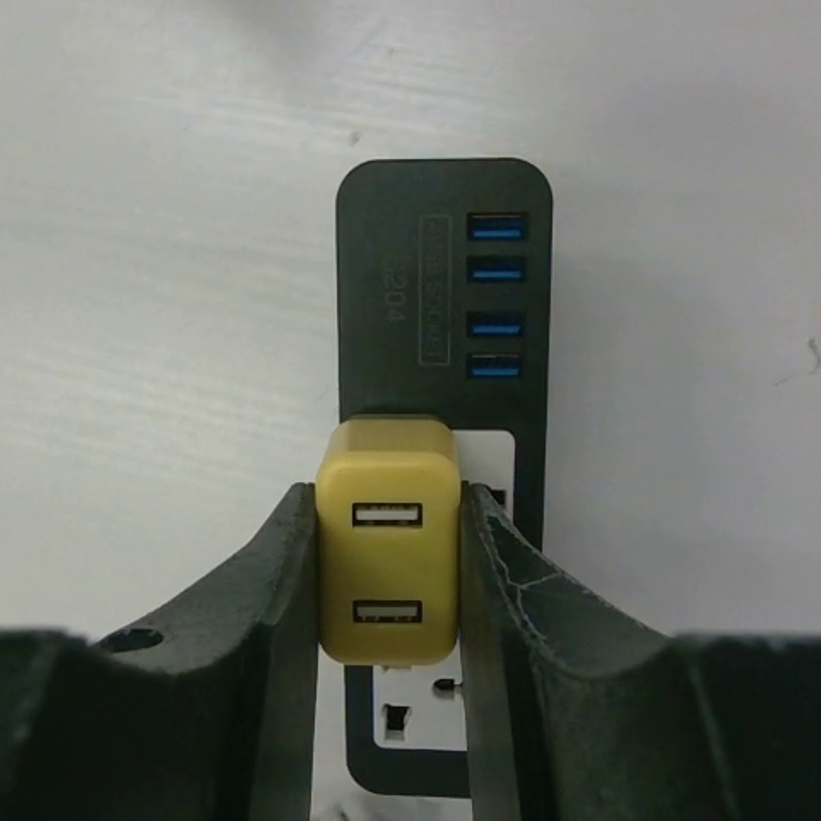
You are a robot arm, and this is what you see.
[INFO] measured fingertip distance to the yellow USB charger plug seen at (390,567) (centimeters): 2
